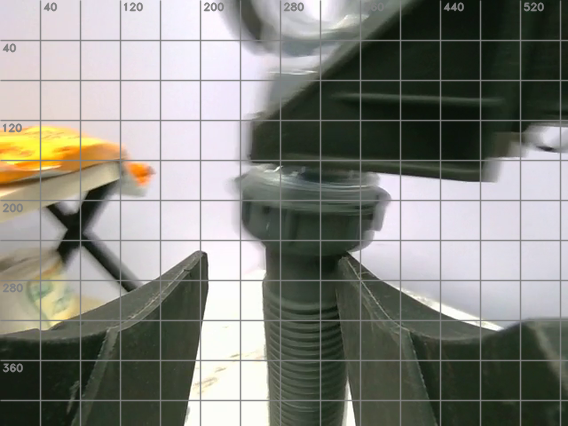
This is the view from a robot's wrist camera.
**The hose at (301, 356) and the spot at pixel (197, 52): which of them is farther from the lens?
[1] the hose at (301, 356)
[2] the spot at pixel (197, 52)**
[2]

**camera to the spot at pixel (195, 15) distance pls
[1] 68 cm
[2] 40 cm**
[1]

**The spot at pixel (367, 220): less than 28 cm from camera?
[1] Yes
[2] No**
[1]

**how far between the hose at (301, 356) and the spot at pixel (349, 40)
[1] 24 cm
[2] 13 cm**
[2]

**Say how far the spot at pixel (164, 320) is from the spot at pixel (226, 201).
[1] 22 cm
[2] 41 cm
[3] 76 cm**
[3]

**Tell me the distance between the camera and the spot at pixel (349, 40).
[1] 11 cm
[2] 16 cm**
[1]

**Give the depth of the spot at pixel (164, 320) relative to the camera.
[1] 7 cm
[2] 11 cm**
[2]

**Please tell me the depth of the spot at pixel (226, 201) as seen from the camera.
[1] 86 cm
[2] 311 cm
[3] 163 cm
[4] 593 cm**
[1]

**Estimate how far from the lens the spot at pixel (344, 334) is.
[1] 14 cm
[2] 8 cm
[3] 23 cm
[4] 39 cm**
[1]

